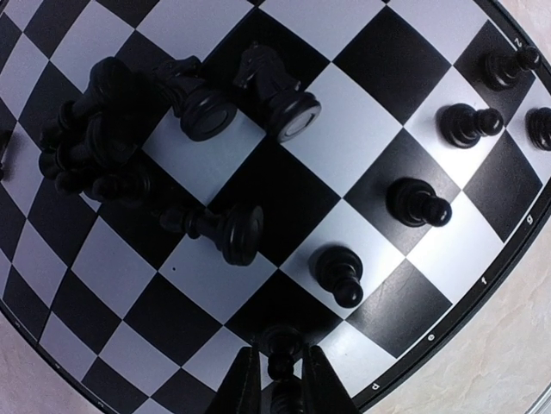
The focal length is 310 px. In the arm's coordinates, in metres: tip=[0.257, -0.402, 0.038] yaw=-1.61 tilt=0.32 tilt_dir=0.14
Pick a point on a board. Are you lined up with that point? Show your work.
Board: pixel (139, 312)
Spot straight below the gripper: (280, 358)
Gap right in the picture ≈ -0.057 m
Gap up in the picture ≈ 0.008 m
Picture right, in the arm's axes = (cos(yaw), sin(yaw)) = (cos(-1.61), sin(-1.61)) = (-0.039, -0.999)
Picture up, in the arm's axes = (-sin(yaw), cos(yaw)) = (0.999, -0.039)
Move = gap right × picture right + gap up × picture up = -0.057 × (-0.039, -0.999) + 0.008 × (0.999, -0.039) = (0.010, 0.057) m
Goal = tip + move = (0.257, -0.402) + (0.010, 0.057) = (0.267, -0.345) m
Distance to move = √(0.010² + 0.057²) = 0.058 m
Lined up (within 0.02 m)? 0.058 ≥ 0.02, so no
